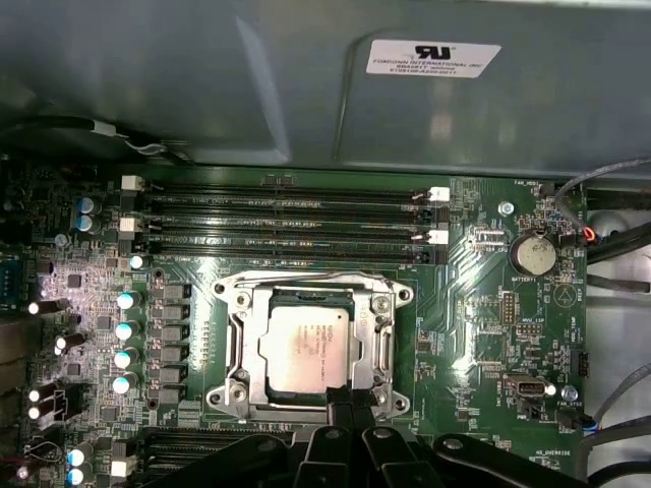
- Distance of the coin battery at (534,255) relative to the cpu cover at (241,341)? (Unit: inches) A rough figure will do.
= 6
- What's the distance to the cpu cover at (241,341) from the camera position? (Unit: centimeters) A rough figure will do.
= 20
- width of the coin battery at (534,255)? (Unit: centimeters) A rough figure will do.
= 2
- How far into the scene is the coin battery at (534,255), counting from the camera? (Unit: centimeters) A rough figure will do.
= 20
